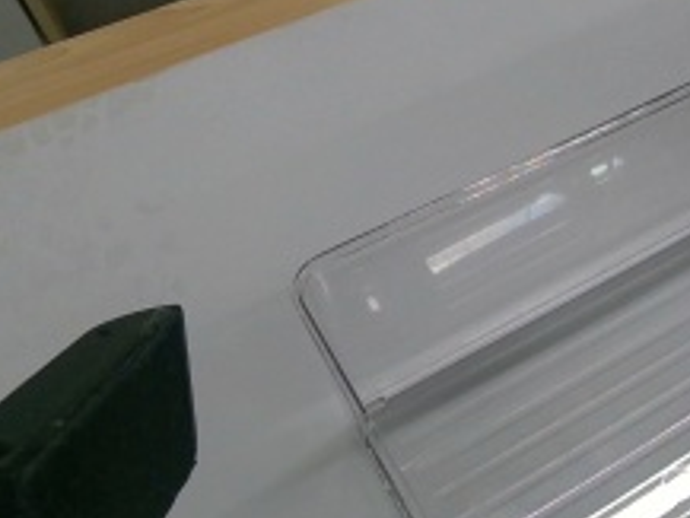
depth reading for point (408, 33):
35.7 centimeters
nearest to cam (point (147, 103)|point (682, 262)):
point (682, 262)
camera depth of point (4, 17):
130.1 centimeters
